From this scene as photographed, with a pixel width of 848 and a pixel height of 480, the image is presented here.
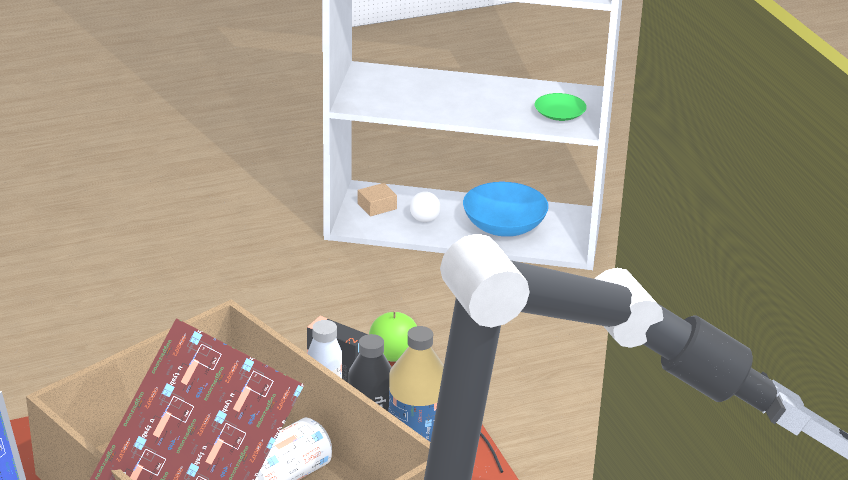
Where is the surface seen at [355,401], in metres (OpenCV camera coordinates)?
(-0.081, 0.190, 2.057)

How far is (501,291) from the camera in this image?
4.924 feet

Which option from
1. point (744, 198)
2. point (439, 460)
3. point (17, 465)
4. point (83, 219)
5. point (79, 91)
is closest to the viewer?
point (439, 460)

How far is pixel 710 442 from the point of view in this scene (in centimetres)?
227.6

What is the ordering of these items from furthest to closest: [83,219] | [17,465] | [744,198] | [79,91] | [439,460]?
[79,91] → [83,219] → [744,198] → [17,465] → [439,460]

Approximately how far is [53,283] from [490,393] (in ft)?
3.11

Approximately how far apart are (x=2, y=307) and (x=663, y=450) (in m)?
1.62

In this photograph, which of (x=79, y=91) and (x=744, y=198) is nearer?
(x=744, y=198)

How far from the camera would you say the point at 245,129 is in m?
4.14

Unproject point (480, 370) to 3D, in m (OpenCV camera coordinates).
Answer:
(0.050, 0.116, 1.553)

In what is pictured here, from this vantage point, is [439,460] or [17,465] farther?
[17,465]

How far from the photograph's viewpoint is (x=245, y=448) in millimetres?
1954

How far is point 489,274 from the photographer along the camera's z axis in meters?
1.49

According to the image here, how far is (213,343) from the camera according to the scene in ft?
6.43

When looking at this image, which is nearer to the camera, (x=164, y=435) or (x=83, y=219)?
(x=164, y=435)

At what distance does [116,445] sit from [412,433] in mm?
333

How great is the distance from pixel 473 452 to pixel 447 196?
2.30 metres

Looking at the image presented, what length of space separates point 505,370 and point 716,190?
1304 mm

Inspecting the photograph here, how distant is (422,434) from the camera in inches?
81.37

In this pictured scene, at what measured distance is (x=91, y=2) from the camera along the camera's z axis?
468.9cm

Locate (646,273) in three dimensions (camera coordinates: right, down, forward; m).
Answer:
(0.301, 0.045, 2.361)

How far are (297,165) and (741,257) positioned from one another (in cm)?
202.5

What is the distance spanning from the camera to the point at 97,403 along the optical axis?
2109 mm
